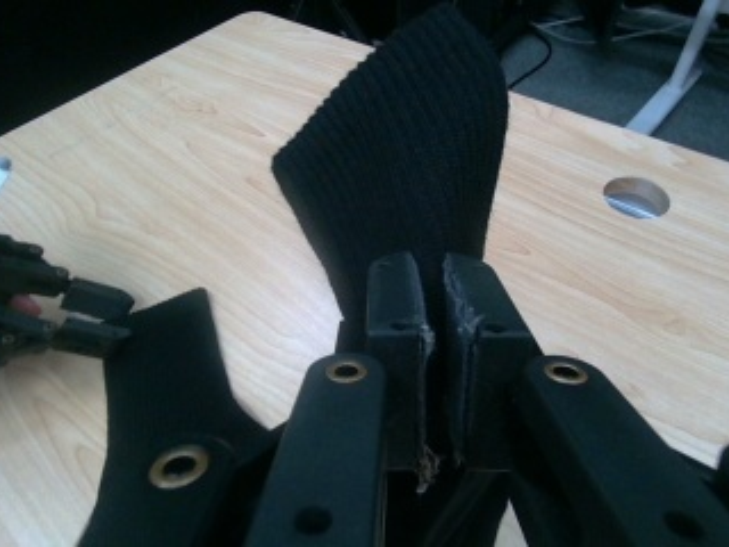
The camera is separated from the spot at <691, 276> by 0.337m.
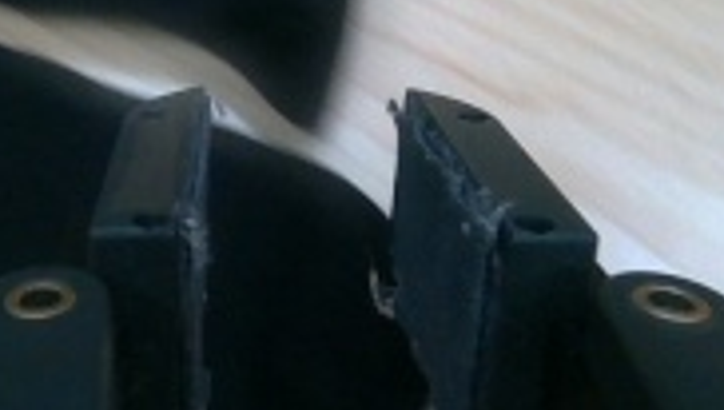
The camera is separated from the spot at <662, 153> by 0.198m.
